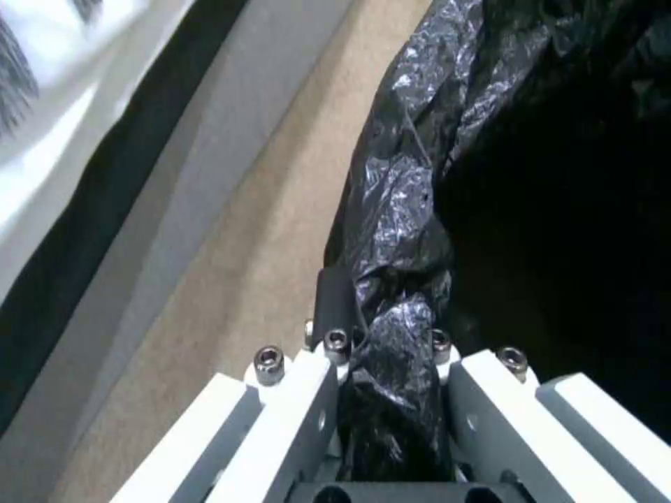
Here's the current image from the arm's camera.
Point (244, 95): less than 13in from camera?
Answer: no
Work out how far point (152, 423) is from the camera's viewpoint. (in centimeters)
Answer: ~45.7cm
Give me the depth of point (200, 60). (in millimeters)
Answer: ~380mm
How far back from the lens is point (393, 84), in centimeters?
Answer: ~12.7cm
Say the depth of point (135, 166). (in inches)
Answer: ~12.9in
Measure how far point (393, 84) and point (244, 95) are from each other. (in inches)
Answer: ~17.4in
